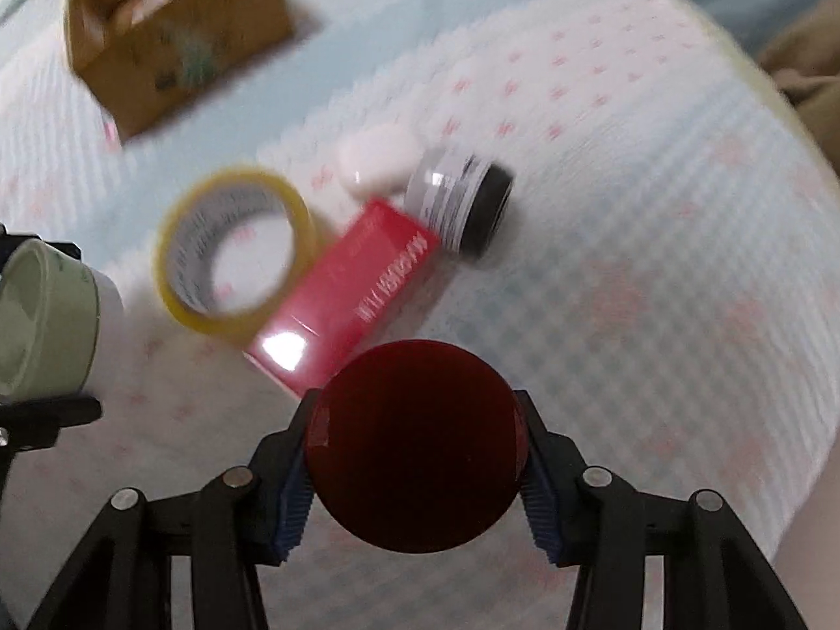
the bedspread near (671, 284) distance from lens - 25.1 cm.
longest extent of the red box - 11.3 cm.
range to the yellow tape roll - 22.6 cm.
